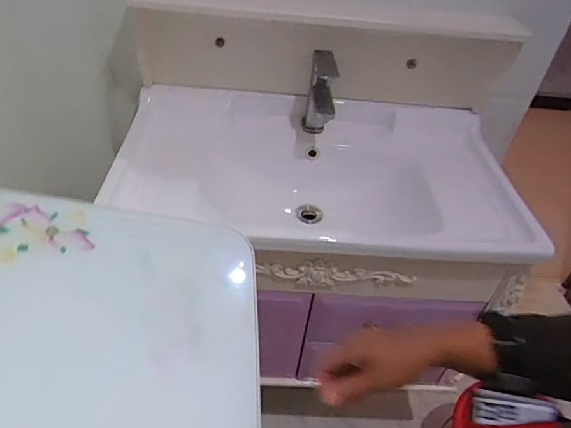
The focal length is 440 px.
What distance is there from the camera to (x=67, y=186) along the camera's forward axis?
0.989 meters

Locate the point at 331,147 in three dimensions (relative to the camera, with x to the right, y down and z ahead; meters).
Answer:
(0.105, -0.153, 1.021)

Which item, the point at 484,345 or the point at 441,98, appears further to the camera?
the point at 441,98

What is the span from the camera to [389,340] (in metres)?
0.431

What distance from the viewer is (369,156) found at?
102.7cm

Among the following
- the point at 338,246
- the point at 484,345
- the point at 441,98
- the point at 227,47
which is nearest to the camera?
the point at 484,345

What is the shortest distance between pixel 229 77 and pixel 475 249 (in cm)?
66.5

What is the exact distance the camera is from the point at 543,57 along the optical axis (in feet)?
3.035

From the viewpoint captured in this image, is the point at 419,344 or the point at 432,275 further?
the point at 432,275

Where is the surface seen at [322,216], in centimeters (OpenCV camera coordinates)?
(8.4, 0.7, 101.2)

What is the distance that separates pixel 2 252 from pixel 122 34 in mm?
527

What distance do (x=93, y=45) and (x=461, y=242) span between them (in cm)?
79.7

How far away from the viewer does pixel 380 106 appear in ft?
3.432

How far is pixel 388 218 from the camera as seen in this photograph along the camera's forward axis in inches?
39.03

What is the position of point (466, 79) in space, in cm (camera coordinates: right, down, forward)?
(39.8, -29.7, 97.9)

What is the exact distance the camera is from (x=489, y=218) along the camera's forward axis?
3.111 ft

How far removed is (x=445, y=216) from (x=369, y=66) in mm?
371

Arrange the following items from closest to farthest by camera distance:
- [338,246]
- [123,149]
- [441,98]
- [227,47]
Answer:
[338,246] < [123,149] < [227,47] < [441,98]

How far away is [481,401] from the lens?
1.281ft

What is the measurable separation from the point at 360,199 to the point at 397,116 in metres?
0.220

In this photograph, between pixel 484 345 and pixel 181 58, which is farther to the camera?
pixel 181 58

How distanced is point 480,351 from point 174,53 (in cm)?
83.8

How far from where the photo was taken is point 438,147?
1.036 meters
